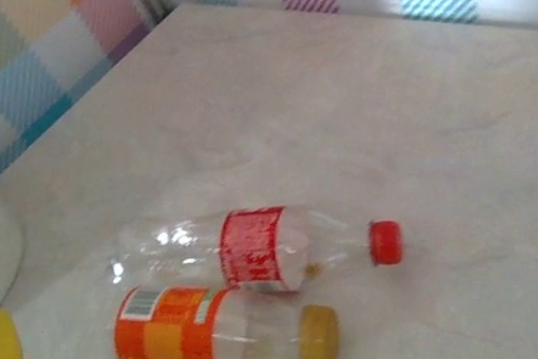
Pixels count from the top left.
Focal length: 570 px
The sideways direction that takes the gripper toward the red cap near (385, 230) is right.
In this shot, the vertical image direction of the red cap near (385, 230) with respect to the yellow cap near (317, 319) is up.
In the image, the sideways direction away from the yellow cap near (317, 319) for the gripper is left.
